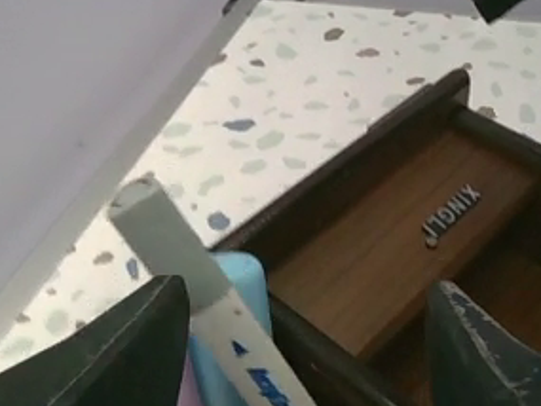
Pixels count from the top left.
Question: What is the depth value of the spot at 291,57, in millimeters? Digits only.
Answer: 544

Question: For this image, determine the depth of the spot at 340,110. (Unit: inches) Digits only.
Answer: 19.2

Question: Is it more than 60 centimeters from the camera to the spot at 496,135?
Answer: Nope.

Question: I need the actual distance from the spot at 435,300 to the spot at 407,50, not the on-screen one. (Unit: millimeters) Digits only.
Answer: 420

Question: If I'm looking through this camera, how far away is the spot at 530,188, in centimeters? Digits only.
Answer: 23.1

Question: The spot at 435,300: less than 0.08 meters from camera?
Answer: Nope.

